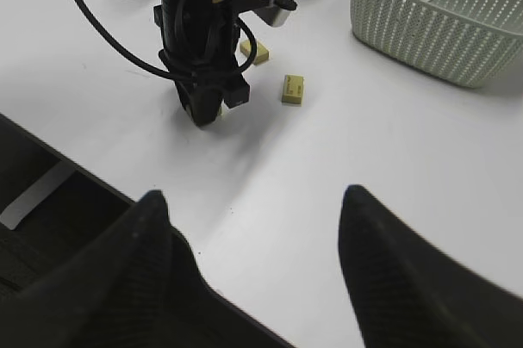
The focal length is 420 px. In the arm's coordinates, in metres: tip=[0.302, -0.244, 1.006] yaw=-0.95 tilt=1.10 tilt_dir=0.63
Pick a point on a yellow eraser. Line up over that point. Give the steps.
Yellow eraser: at (292, 92)
Spot straight below the gripper: below the picture
Error right in the picture ≈ 0.043 m
Error up in the picture ≈ 0.257 m
Picture right, in the arm's axes = (cos(yaw), sin(yaw)) = (cos(-0.95), sin(-0.95)) = (0.582, -0.813)
Picture up, in the arm's axes = (-sin(yaw), cos(yaw)) = (0.813, 0.582)
Move = error right * picture right + error up * picture up = 0.043 * (0.582, -0.813) + 0.257 * (0.813, 0.582) = (0.234, 0.115) m
Target = tip + move = (0.302, -0.244) + (0.234, 0.115) = (0.536, -0.129) m
Length of the move = sqrt(0.234^2 + 0.115^2) = 0.261 m
Already lined up (within 0.02 m)? 0.261 >= 0.02, so no
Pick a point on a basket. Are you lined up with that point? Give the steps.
Basket: at (467, 36)
Spot straight below the gripper: below the picture
Error right in the picture ≈ 0.213 m
Error up in the picture ≈ 0.279 m
Picture right, in the arm's axes = (cos(yaw), sin(yaw)) = (cos(-0.95), sin(-0.95)) = (0.582, -0.813)
Picture up, in the arm's axes = (-sin(yaw), cos(yaw)) = (0.813, 0.582)
Move = error right * picture right + error up * picture up = 0.213 * (0.582, -0.813) + 0.279 * (0.813, 0.582) = (0.351, -0.011) m
Target = tip + move = (0.302, -0.244) + (0.351, -0.011) = (0.653, -0.255) m
Length of the move = sqrt(0.351^2 + (-0.011)^2) = 0.351 m
Lined up (within 0.02 m)? 0.351 >= 0.02, so no
